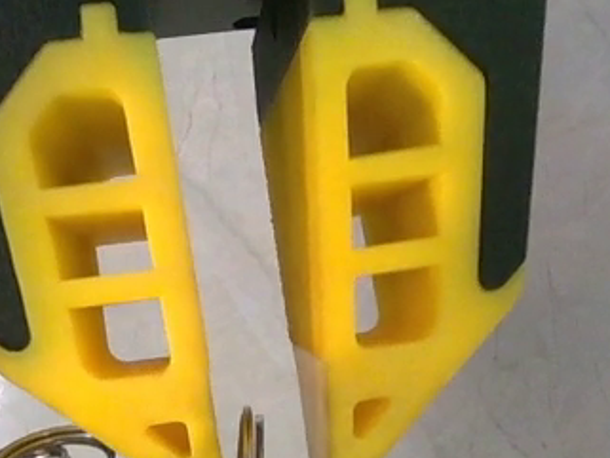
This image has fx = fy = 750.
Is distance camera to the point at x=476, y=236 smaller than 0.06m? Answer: no
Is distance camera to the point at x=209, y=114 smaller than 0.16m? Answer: no
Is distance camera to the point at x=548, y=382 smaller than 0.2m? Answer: no
